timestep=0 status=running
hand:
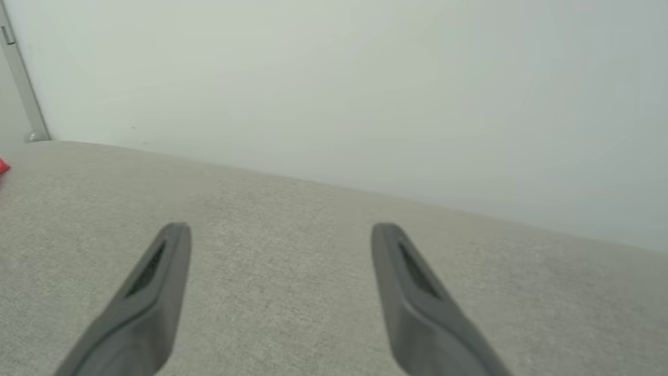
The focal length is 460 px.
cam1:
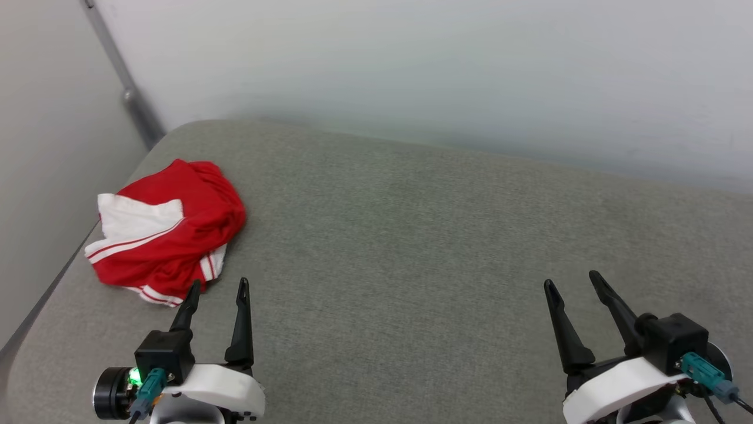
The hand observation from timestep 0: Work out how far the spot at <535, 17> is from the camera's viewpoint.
Approx. 51.5 centimetres
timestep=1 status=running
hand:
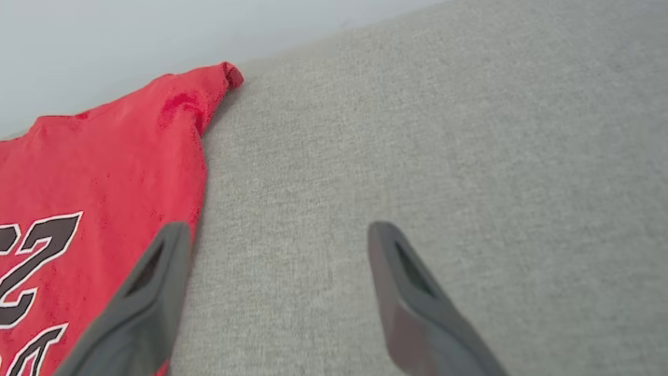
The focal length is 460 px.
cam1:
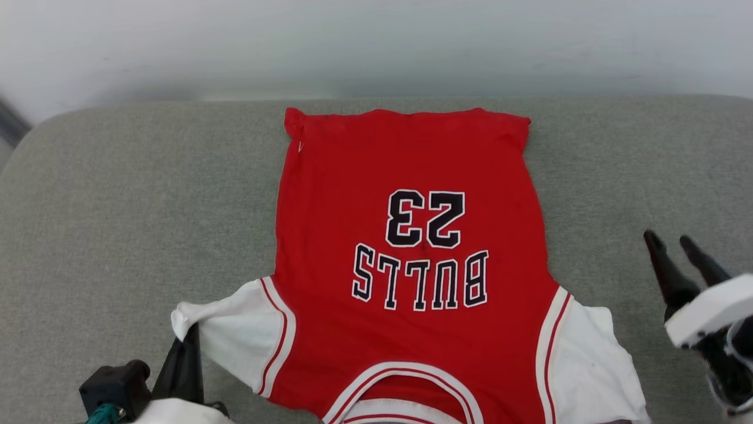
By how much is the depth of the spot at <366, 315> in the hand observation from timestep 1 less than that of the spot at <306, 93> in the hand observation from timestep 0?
46.7 centimetres
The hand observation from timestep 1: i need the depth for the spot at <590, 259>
Approx. 18.8 centimetres
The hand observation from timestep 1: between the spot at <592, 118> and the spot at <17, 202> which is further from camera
The spot at <17, 202>
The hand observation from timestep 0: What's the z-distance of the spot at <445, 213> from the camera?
Approx. 44.5 centimetres
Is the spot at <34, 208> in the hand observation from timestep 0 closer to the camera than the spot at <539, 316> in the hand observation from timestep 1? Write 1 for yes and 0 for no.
0
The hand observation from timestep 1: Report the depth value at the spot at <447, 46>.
Approx. 31.2 centimetres
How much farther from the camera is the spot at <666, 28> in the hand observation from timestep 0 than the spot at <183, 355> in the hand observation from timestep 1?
28.5 centimetres
